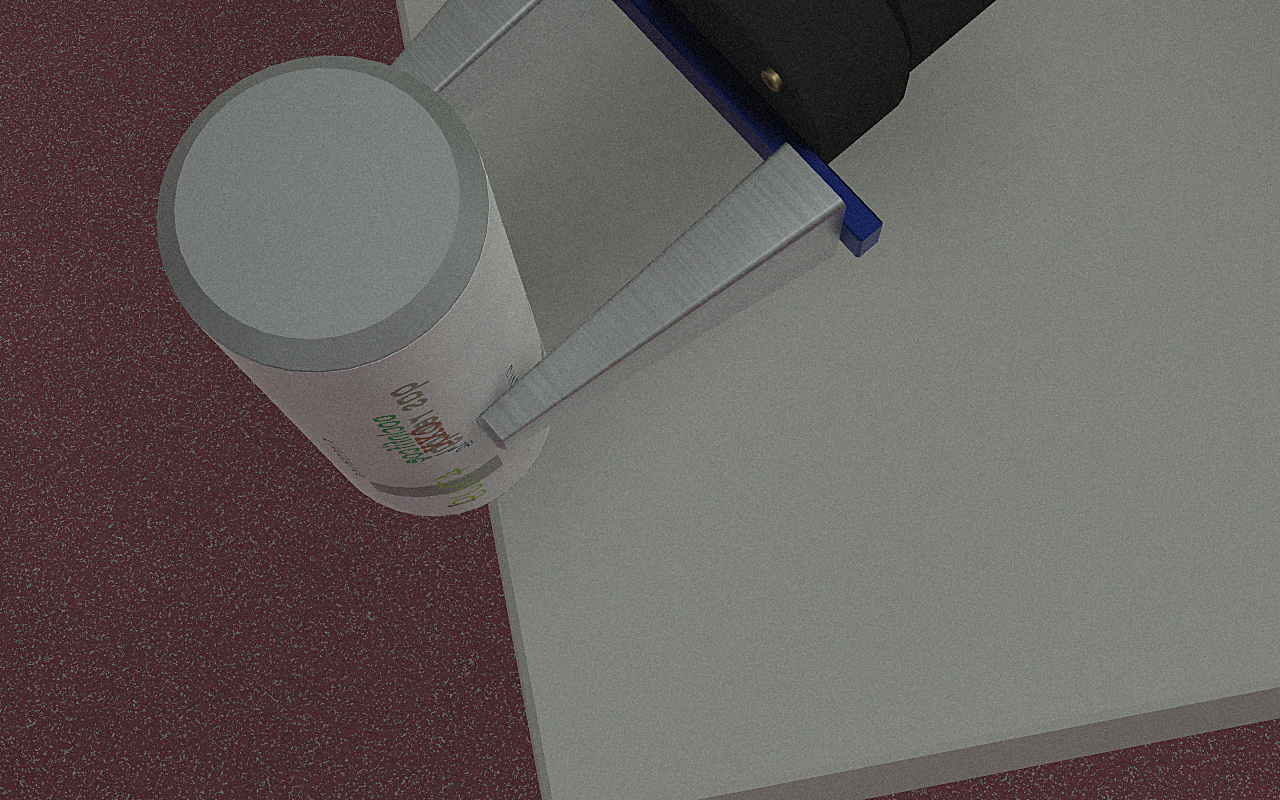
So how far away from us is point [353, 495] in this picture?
145.5 cm
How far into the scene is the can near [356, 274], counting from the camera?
28.1 cm
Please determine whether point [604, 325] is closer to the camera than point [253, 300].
no
